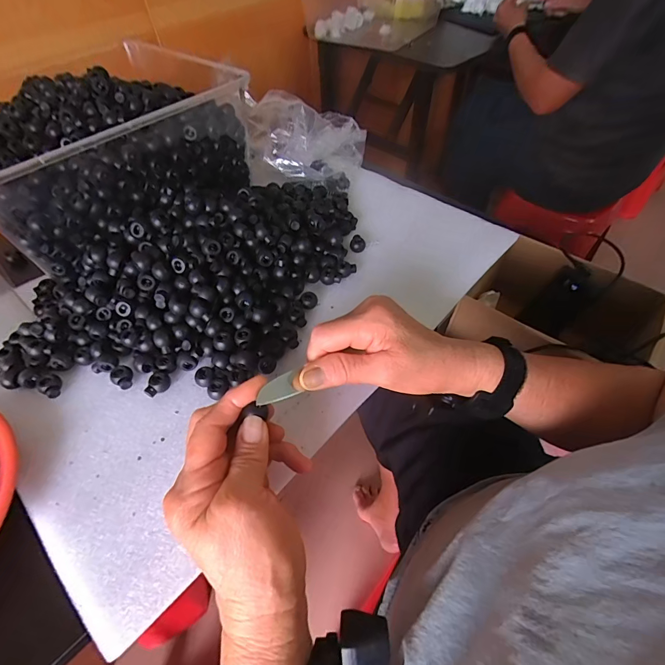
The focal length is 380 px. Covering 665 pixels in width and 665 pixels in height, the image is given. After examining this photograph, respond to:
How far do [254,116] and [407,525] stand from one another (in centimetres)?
57.4

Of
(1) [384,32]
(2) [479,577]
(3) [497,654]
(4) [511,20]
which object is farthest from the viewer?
(4) [511,20]

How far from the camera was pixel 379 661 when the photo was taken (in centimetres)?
21.7

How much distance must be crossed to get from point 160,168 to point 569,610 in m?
0.468

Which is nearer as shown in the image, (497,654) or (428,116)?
(497,654)

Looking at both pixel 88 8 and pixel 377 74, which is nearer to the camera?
pixel 88 8

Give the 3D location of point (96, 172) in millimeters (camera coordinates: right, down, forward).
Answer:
(-217, -147, 347)

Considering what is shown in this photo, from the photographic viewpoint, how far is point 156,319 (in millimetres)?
344

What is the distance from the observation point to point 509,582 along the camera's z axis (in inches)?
8.90

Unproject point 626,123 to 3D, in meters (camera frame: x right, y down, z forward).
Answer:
(0.620, -0.441, 0.793)

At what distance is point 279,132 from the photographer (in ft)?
1.710

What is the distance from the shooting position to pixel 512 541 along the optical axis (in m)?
0.250

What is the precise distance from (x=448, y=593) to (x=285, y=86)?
127.9 centimetres

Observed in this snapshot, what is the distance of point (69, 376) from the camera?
0.342 metres

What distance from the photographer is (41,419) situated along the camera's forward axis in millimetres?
316

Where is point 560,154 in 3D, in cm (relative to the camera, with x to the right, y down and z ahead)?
(54.5, -42.6, 90.1)

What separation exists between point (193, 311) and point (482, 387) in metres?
0.255

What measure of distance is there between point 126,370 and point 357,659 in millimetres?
278

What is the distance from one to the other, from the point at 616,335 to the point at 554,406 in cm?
49.7

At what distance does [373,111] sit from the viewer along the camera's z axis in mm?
1154

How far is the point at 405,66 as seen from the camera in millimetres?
881

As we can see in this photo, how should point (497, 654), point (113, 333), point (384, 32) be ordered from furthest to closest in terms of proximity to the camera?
point (384, 32), point (113, 333), point (497, 654)

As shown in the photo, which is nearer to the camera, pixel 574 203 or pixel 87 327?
pixel 87 327
